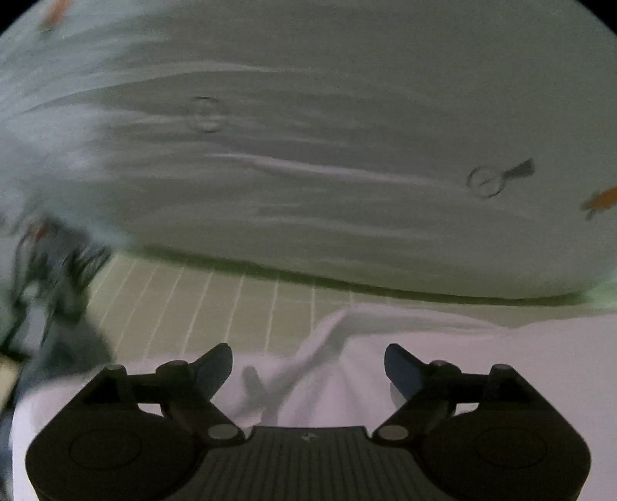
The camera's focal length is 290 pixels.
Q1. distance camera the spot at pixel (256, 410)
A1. 7.9 inches

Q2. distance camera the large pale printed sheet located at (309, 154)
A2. 7.2 inches

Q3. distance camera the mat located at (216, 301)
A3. 10.8 inches

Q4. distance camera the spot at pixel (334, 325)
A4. 10.3 inches

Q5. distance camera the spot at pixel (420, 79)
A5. 5.1 inches

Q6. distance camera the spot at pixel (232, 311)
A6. 10.6 inches

